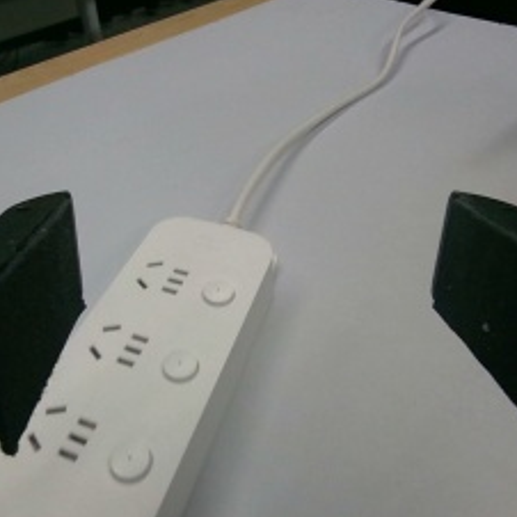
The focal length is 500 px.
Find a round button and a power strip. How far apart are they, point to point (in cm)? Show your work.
Round button: at (131, 458), depth ~ 17.8 cm
Power strip: at (129, 415), depth ~ 19.2 cm
Gap across the image ~ 1.1 cm
Depth gap = 19.2 - 17.8 = 1.4 cm
Straight-line distance = sqrt(gap across the image**2 + depth gap**2) = sqrt(1.1**2 + 1.4**2) = 1.8 cm
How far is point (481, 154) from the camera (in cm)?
37.2
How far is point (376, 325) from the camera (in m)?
0.257
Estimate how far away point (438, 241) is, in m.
0.303
